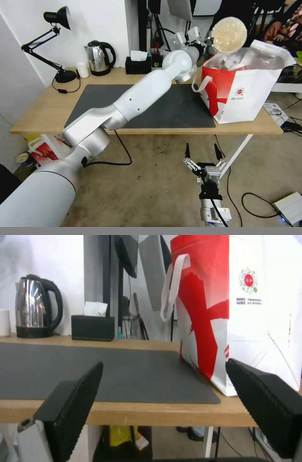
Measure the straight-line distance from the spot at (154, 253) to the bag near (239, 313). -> 158.3 centimeters
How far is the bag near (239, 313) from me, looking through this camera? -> 32.2 centimeters
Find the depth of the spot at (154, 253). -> 171.2 centimeters
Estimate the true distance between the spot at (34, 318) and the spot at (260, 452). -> 188.1 centimeters
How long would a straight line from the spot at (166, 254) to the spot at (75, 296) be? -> 119.2 centimeters
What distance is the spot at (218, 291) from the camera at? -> 32.8 centimeters
